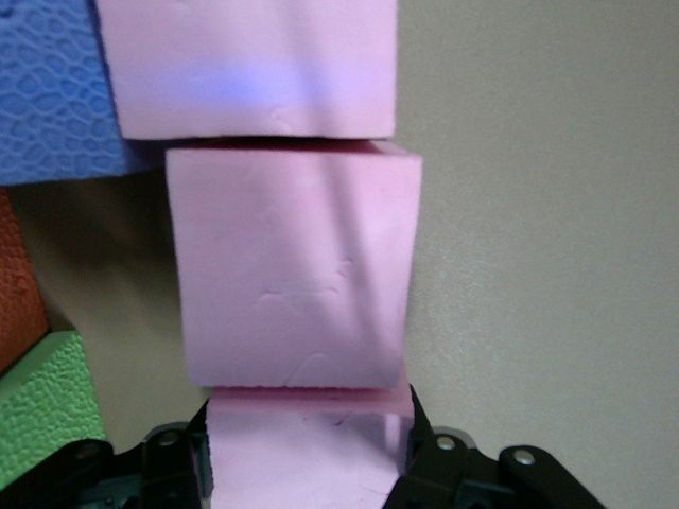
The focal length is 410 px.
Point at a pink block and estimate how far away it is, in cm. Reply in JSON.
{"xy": [204, 68], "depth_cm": 8.6}
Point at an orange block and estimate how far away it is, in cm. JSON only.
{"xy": [24, 323], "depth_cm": 15.3}
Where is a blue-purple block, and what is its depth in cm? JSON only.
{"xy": [59, 133], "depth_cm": 8.9}
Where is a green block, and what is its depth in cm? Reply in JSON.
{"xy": [48, 402], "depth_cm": 14.6}
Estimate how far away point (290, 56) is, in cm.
8.6
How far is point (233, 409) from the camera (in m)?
0.116
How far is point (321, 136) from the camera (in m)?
0.093
